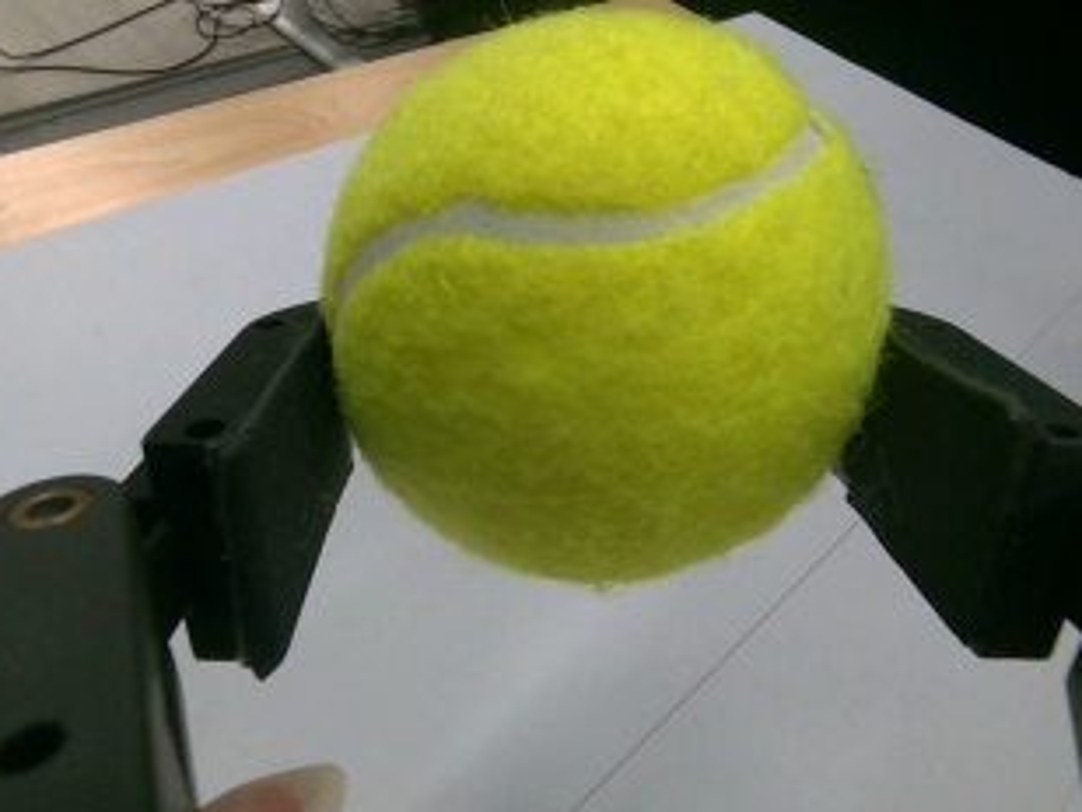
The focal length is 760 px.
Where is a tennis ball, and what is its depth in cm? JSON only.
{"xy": [607, 278], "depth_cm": 5.9}
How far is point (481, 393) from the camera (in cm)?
6.3
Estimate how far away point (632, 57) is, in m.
0.06
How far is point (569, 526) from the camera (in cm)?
6.8
